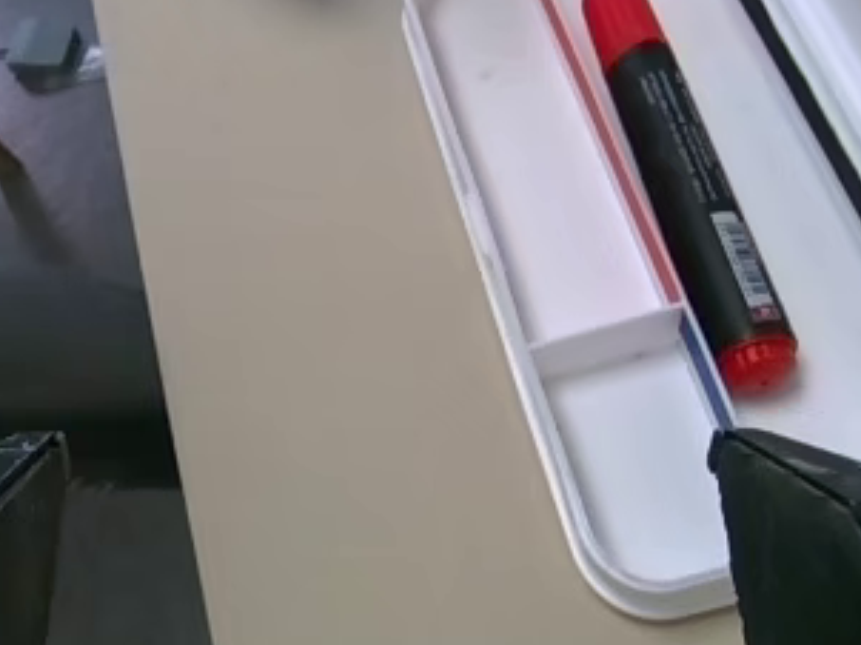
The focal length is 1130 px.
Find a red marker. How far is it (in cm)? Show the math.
Pixel: (697, 178)
Endpoints: (651, 201), (721, 170)
Span in the image = √((721 − 651)² + (201 − 170)²) = 77 px
Physical span ≈ 1.7 cm
Distance = focal length × physical span ÷ span in the image = 1130 × 1.7 ÷ 77 = 24.9 cm
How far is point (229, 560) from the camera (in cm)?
26.4
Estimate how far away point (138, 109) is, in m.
0.34
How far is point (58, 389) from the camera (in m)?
0.50
